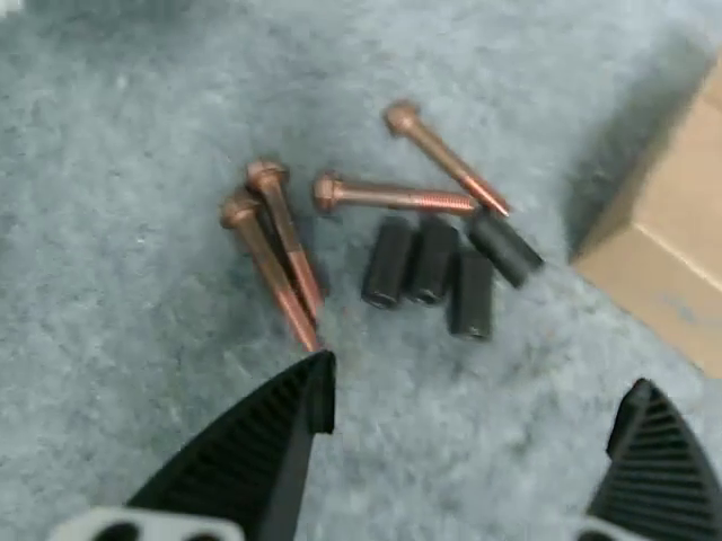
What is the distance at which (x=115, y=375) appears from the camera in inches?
7.61

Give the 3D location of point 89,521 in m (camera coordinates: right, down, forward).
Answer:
(-0.038, 0.033, 0.068)

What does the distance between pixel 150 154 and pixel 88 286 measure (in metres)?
0.063

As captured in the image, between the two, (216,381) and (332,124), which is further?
(332,124)

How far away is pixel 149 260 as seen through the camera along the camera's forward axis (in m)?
0.210

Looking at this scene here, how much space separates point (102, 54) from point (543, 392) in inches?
9.89

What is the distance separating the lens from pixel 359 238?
22.6cm

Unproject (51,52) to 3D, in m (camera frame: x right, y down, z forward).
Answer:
(-0.150, -0.101, 0.235)

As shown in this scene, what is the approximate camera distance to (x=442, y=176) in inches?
9.56

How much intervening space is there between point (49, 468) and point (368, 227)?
0.498ft

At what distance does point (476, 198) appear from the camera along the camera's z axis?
0.238 meters

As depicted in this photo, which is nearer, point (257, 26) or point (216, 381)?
point (216, 381)

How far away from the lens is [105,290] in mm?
203

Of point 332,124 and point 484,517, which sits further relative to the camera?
point 332,124

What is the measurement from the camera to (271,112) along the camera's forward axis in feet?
0.790

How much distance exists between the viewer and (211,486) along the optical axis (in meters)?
0.083

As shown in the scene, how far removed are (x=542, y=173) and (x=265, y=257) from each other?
0.141m
